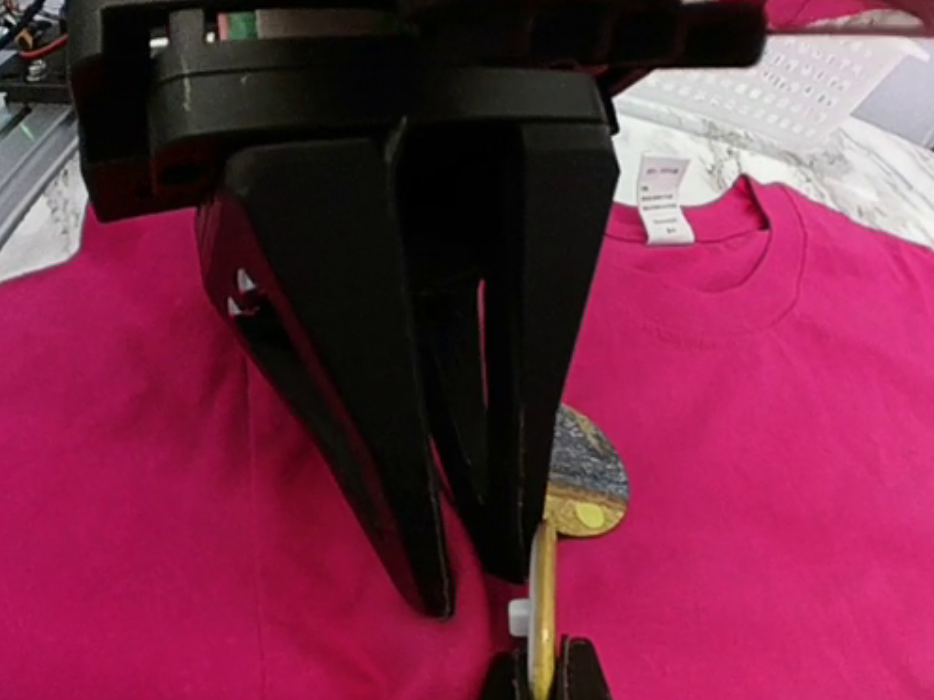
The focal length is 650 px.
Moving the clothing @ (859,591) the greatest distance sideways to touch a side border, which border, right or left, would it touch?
left
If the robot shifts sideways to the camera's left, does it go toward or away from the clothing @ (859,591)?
away from
